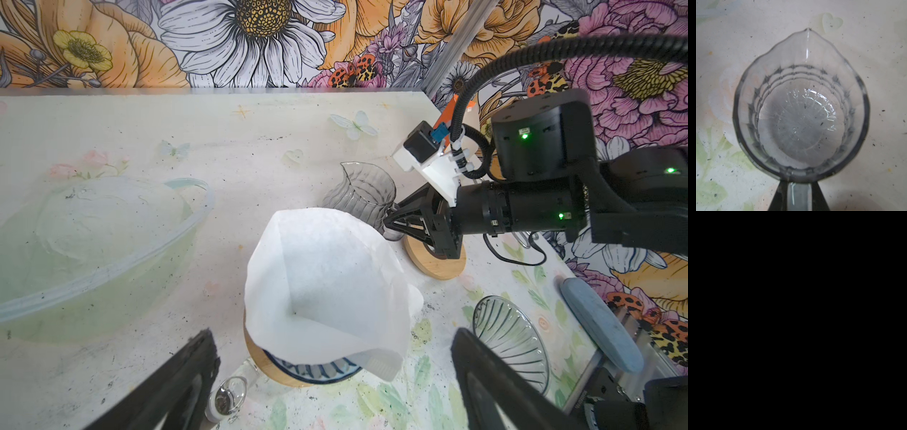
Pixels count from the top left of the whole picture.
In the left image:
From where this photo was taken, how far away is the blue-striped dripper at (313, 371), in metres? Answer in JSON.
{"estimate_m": 0.142}
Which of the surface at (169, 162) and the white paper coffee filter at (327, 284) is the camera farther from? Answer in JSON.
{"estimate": "surface at (169, 162)"}
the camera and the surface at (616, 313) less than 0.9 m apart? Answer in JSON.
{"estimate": true}
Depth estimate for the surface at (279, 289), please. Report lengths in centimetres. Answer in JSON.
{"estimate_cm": 18.5}
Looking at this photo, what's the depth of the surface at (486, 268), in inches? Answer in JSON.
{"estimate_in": 18.5}
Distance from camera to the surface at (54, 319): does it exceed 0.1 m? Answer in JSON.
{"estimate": true}
